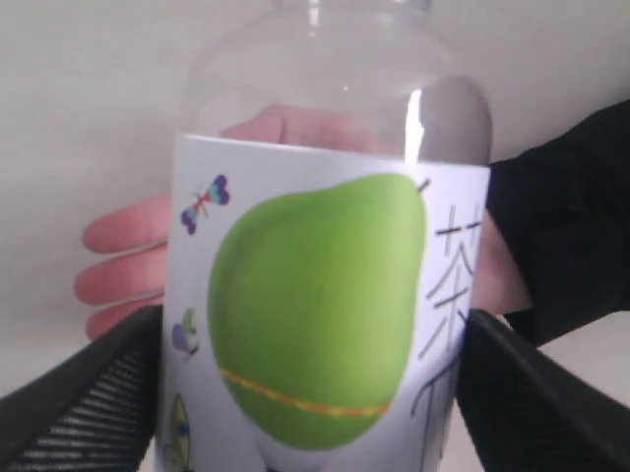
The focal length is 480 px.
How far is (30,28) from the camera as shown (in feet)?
0.871

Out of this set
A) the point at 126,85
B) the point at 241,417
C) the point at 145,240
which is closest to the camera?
the point at 241,417

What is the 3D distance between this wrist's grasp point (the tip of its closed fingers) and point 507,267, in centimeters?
13.5

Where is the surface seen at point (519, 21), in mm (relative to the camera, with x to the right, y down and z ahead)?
(123, -115, 292)

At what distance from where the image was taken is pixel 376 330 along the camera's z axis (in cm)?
8.0

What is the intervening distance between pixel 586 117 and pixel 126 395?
0.294 m

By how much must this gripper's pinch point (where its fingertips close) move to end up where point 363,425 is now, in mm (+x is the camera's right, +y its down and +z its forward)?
(7, 4, -37)

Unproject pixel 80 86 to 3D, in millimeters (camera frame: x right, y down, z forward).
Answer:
(-127, -70, 266)

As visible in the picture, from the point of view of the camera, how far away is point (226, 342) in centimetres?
8.4

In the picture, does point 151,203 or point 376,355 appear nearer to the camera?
point 376,355

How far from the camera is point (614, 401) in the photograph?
0.079m

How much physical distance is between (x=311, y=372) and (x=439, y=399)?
0.099ft

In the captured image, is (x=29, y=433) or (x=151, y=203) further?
(x=151, y=203)

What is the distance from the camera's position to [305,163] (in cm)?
7.3

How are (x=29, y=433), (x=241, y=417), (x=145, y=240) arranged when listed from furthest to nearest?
(x=145, y=240), (x=241, y=417), (x=29, y=433)

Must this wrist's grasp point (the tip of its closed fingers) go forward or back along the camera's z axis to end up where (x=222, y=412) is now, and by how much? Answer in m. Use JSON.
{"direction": "back", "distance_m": 0.033}

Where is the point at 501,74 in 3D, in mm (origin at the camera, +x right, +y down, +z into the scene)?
(112, -83, 289)

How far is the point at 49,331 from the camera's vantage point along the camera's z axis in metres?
0.259

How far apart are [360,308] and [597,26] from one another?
0.987 feet

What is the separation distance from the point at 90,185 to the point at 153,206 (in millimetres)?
84

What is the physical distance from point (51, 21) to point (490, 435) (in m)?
0.287

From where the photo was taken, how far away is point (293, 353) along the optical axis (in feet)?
0.263

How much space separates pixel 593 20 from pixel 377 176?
29.5 centimetres

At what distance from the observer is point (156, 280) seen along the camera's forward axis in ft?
0.630

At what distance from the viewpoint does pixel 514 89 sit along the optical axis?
289 mm

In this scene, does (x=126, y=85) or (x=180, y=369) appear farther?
(x=126, y=85)

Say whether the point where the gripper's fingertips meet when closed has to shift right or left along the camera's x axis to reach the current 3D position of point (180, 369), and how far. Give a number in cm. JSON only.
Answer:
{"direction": "left", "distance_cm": 2.6}
